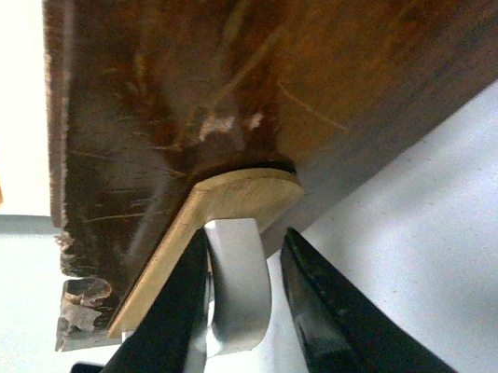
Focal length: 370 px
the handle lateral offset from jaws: 1 mm right
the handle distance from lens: 89 mm
